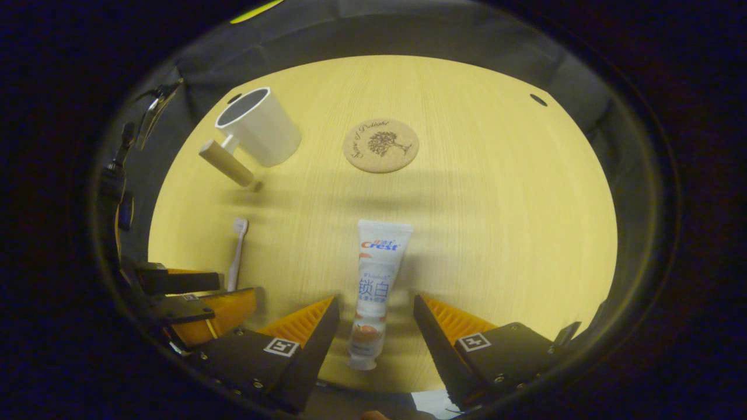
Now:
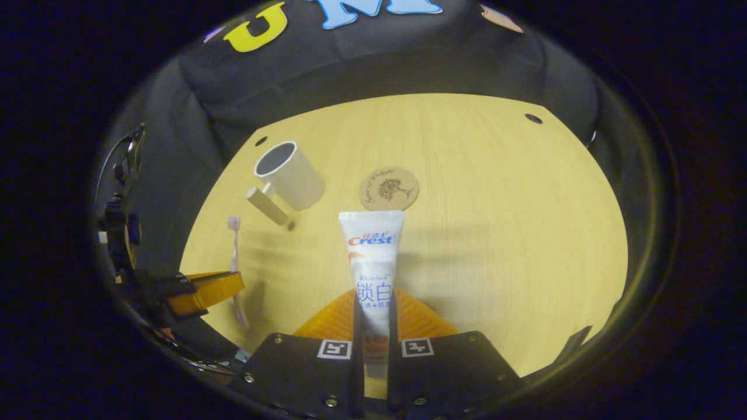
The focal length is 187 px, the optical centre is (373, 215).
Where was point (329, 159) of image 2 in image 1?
[309, 110]
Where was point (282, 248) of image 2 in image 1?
[248, 213]
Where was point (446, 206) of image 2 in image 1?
[451, 170]
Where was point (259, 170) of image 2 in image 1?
[221, 121]
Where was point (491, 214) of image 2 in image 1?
[500, 185]
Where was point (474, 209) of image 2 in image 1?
[482, 177]
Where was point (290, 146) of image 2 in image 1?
[263, 92]
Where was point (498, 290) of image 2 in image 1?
[505, 272]
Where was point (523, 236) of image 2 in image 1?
[531, 214]
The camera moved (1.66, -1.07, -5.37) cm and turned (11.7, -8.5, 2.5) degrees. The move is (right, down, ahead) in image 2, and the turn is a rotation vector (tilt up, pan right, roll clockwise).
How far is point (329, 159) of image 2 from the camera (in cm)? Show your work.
Match in image 1: (309, 110)
Lens distortion: too large to triangulate
Estimated depth ~ 36.2 cm
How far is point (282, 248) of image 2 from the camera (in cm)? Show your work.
Match in image 1: (248, 213)
Lens distortion: too large to triangulate
Estimated depth ~ 26.9 cm
